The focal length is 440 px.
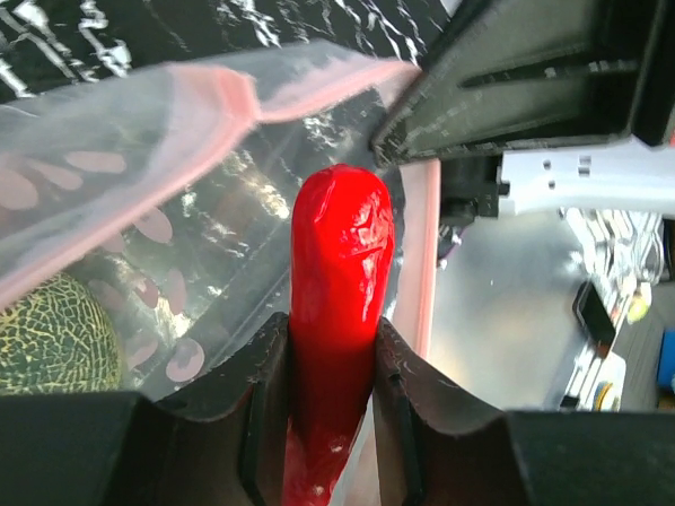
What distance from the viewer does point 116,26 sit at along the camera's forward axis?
37.0 cm

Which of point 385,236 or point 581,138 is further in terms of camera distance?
point 581,138

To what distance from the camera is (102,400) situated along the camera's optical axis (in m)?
0.036

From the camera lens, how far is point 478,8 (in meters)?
0.129

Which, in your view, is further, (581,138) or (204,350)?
(204,350)

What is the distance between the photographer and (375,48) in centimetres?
52.6

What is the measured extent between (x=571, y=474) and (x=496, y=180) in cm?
38.7

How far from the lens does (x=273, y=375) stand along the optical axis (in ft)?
0.314

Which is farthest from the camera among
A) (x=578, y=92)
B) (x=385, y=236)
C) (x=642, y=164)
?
(x=642, y=164)

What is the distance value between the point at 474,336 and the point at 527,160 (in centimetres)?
29.0

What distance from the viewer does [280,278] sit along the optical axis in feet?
1.466

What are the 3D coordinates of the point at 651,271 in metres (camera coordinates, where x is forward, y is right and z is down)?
(0.889, 0.645, 0.038)

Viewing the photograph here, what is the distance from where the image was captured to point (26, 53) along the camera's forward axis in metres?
0.334

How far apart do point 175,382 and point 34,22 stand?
307 mm

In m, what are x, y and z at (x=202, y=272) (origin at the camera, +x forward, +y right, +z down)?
(0.401, -0.123, 0.018)

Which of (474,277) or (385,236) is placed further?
(474,277)

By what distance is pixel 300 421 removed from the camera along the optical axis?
13.2 cm

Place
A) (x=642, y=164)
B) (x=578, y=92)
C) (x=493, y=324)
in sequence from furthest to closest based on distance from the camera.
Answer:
1. (x=493, y=324)
2. (x=642, y=164)
3. (x=578, y=92)

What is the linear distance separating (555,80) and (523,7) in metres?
0.027

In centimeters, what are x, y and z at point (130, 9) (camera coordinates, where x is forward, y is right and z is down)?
(37.6, -17.6, -20.7)

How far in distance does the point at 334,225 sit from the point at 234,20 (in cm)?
39.6

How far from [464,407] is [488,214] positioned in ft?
1.170

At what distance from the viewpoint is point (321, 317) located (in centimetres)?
11.7
